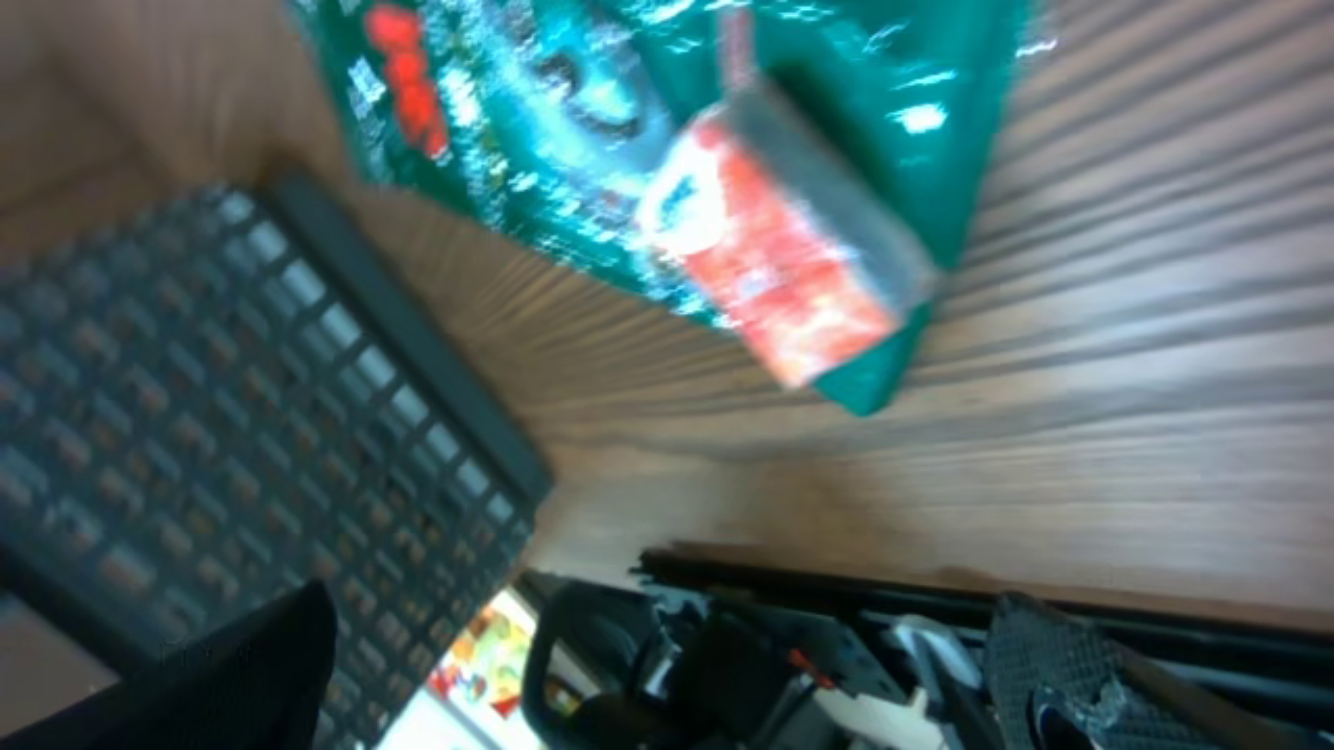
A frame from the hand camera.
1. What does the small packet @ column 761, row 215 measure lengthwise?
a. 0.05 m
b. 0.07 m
b.
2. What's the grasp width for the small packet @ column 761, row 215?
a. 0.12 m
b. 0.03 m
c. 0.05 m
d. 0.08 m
c.
